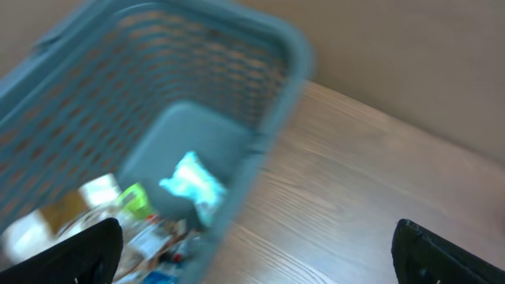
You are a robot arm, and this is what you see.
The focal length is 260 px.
in camera coordinates (x right, y down, z forward), what is the position of the green packet? use cm.
Answer: (-20.6, 9.9, 44.0)
